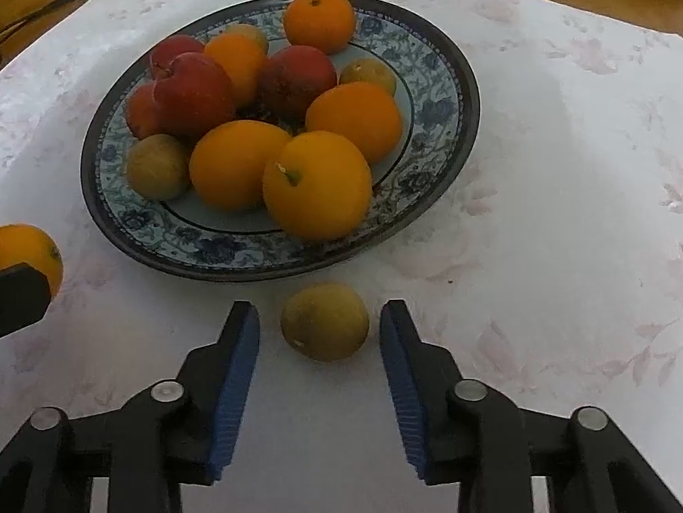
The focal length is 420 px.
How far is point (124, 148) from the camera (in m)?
0.180
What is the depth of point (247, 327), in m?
0.107
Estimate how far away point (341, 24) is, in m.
0.186
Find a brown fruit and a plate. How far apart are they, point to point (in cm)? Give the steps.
Brown fruit: at (324, 321), depth ≈ 11.3 cm
Plate: at (446, 130), depth ≈ 15.4 cm
Offset in the image plane ≈ 7.8 cm
Depth offset = 15.4 - 11.3 = 4.1 cm
Total distance = sqrt(offset in the image plane^2 + depth offset^2) = sqrt(7.8^2 + 4.1^2) = 8.8 cm
